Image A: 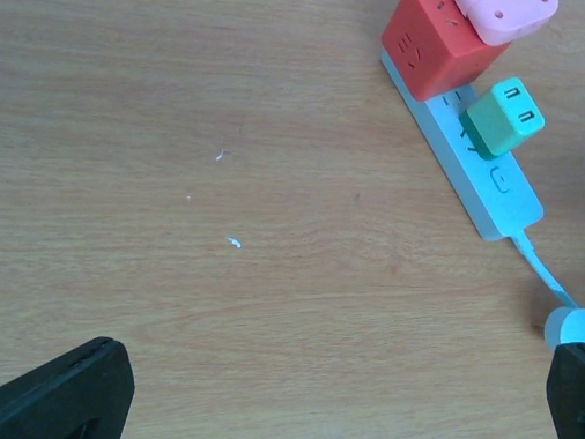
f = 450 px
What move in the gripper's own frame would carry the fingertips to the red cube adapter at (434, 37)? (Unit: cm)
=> 5.6 centimetres to the right, 4.3 centimetres up and 23.0 centimetres forward, relative to the hand.
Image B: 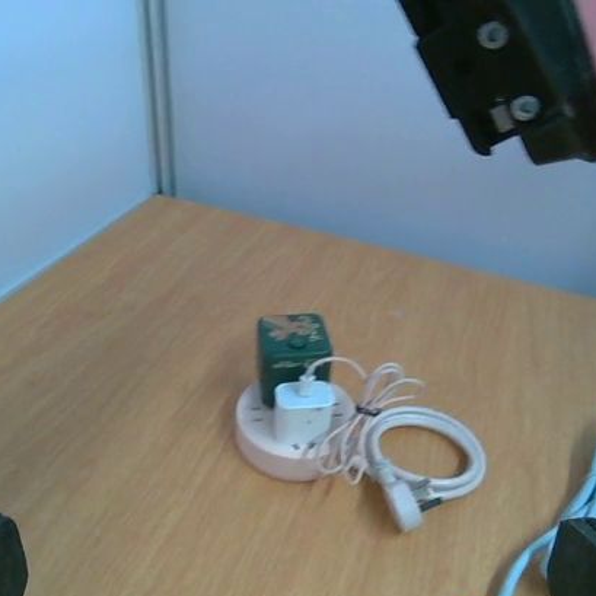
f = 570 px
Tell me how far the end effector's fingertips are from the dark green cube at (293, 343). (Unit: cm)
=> roughly 35.5 centimetres
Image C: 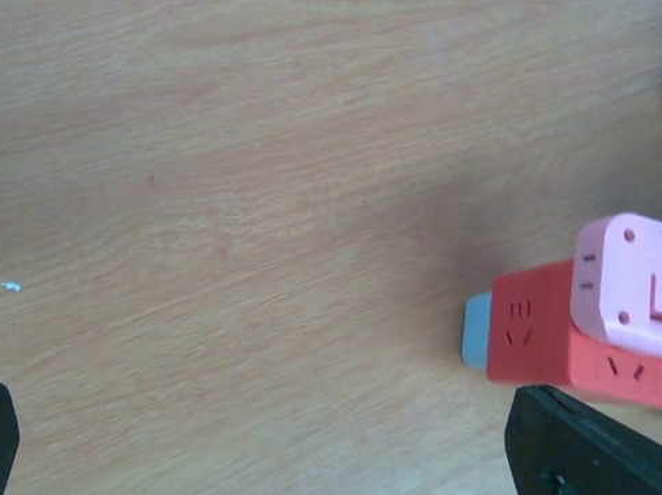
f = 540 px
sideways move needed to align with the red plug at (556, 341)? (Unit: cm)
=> Probably 13.1 centimetres to the right.
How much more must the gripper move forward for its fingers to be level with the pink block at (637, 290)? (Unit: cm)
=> Approximately 12.0 centimetres.
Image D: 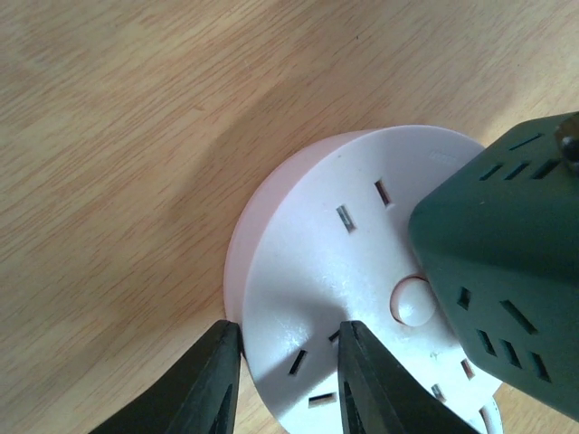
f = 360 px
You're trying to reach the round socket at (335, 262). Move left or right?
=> Right, that's it.
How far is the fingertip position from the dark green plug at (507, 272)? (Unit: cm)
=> My estimate: 5.5 centimetres.
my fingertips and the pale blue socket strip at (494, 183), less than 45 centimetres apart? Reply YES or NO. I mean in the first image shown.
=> YES
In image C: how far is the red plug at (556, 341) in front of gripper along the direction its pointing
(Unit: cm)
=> I'd say 12.1 centimetres.
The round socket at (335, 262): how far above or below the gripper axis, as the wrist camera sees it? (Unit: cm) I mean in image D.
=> Go 2.1 centimetres up.
